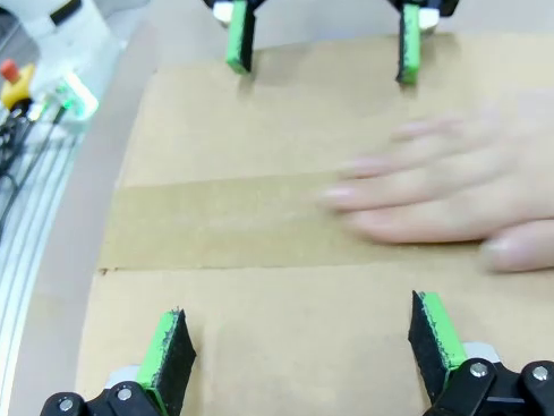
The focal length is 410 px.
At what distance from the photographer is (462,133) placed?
164 millimetres

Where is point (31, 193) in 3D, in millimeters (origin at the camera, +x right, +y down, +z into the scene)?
(-390, -25, 574)

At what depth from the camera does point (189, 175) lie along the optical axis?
0.642 ft

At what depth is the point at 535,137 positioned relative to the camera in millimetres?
142

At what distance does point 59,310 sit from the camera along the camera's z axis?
30.2cm

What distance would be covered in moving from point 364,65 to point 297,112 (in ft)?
0.18

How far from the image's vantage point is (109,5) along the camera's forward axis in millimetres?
2208

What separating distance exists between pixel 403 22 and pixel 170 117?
0.14m

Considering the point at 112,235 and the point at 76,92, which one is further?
the point at 76,92

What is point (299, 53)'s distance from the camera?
0.782 ft

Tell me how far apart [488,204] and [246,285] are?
0.10 metres

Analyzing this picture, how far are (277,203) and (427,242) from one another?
6.6cm

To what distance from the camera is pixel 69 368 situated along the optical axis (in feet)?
0.89

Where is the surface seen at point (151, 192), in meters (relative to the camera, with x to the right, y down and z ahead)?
(-0.061, -0.008, 0.195)

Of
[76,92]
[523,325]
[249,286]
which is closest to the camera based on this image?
[523,325]

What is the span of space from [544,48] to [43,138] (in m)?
0.69

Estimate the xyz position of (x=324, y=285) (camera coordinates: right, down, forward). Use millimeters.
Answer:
(18, 29, 154)

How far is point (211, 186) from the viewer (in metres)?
0.19

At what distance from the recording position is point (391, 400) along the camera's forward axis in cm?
12.5

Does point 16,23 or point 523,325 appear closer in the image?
point 523,325

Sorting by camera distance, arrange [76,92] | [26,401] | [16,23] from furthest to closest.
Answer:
[16,23], [76,92], [26,401]

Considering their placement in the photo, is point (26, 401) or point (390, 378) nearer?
point (390, 378)

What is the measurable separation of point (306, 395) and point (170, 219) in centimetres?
9.8
